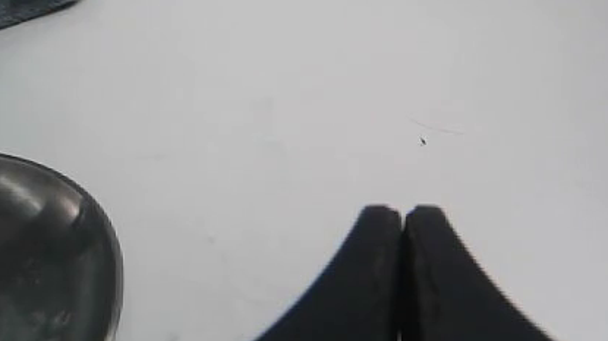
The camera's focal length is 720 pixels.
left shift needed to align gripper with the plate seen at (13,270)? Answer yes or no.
yes

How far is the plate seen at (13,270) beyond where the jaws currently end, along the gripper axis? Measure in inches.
7

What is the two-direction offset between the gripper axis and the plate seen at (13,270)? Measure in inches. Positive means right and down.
[-7, 5]

